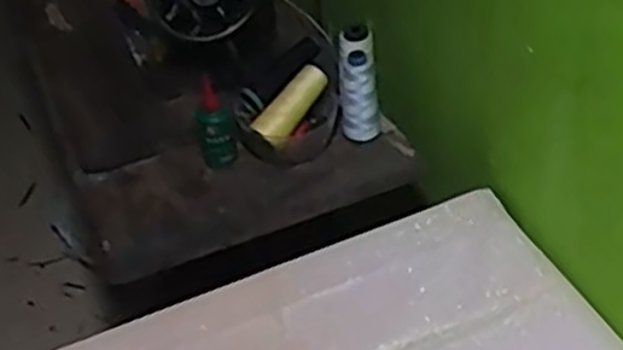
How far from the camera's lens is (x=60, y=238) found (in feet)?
6.852

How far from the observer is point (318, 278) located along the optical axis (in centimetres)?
91.5

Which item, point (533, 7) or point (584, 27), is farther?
point (533, 7)

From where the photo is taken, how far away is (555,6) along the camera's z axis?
0.797 meters

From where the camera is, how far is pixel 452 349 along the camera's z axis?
0.845m

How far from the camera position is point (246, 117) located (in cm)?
107.4

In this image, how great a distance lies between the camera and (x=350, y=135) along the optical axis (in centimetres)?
109.2

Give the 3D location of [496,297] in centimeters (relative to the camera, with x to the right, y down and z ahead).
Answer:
(18.9, 12.5, 87.4)

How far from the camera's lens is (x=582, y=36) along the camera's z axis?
2.500ft

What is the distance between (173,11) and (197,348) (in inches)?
17.26

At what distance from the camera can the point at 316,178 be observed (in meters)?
1.049

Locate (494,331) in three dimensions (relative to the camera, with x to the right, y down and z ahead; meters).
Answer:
(0.182, 0.156, 0.854)

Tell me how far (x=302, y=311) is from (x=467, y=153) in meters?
0.291

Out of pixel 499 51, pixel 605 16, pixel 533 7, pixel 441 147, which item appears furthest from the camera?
pixel 441 147

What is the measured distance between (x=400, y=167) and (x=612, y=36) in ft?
1.290

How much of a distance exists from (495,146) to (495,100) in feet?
0.188

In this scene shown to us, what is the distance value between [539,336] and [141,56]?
70.2cm

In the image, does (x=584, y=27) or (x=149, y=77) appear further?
(x=149, y=77)

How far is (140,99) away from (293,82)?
0.280 m

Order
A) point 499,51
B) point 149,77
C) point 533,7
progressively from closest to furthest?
point 533,7 → point 499,51 → point 149,77

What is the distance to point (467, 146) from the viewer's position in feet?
3.360

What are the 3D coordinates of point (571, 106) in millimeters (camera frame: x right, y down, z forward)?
(245, -64, 813)

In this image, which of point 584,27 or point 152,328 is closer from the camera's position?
point 584,27
